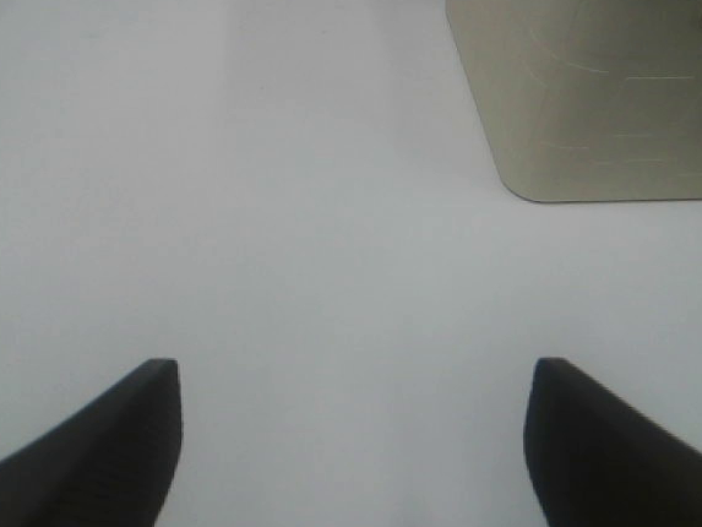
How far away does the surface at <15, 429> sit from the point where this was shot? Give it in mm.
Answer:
349 millimeters.
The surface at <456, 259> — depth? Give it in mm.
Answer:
439 millimeters.
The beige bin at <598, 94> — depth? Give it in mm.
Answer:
387 millimeters.
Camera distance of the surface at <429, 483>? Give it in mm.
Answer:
341 millimeters.
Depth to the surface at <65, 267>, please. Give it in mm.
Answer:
417 millimeters.
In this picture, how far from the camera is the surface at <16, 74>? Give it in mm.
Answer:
540 millimeters.
